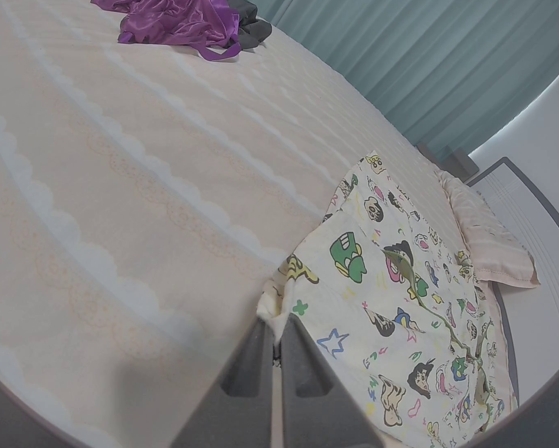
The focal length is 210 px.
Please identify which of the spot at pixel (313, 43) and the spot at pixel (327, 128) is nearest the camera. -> The spot at pixel (327, 128) is nearer the lens.
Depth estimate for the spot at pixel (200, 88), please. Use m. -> About 0.219 m from the camera.
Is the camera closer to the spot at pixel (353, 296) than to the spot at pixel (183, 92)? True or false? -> True.
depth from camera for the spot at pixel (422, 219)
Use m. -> Maybe 0.392 m.
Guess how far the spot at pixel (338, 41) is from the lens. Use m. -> It's about 1.072 m away.
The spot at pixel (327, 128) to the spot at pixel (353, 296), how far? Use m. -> approx 0.312 m
